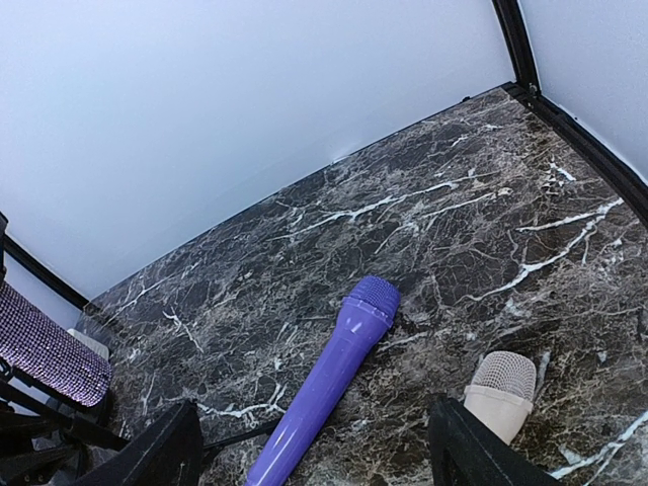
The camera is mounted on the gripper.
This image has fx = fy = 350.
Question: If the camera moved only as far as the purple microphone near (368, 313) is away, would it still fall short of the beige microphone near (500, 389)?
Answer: No.

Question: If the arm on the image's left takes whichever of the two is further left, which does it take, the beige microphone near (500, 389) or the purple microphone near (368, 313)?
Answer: The purple microphone.

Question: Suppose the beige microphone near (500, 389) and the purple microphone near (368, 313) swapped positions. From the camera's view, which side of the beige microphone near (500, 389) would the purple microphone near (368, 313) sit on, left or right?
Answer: Right.

